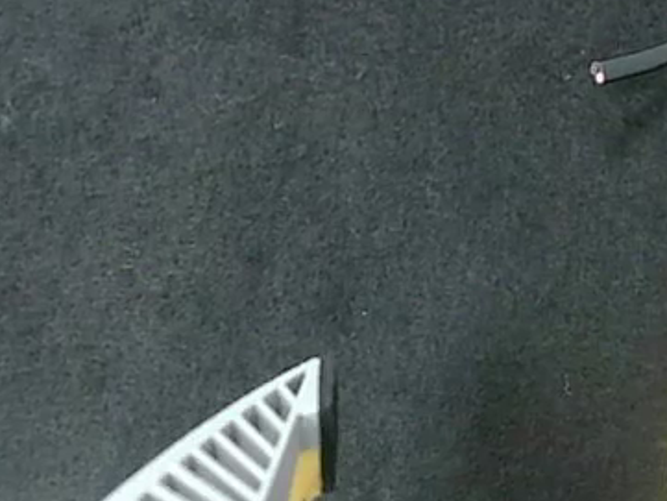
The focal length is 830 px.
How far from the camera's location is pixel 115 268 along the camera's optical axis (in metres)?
0.179

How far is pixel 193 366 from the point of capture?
0.172 meters

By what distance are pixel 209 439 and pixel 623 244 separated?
0.341 ft

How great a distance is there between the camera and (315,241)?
0.584ft

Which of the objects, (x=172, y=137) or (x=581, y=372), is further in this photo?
(x=172, y=137)

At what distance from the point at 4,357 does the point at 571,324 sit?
0.116 m

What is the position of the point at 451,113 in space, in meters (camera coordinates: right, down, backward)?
(0.026, -0.030, -0.185)

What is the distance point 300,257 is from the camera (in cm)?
17.7

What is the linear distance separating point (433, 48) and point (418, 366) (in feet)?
0.239

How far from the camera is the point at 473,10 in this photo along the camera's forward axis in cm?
19.2

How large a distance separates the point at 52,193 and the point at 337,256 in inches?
2.48

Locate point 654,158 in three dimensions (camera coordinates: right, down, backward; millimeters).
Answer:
(70, -20, -179)

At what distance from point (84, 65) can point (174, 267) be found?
5.3 centimetres

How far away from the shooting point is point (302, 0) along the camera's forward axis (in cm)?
19.5

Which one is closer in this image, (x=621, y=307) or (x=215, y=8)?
(x=621, y=307)

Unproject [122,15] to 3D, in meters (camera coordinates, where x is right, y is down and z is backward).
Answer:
(-0.048, -0.054, -0.197)

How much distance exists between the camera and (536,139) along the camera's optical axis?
182 millimetres

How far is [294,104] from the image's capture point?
18.8cm

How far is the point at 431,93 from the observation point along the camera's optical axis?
0.187 m

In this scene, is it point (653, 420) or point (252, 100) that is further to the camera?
point (252, 100)

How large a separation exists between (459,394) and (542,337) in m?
0.021
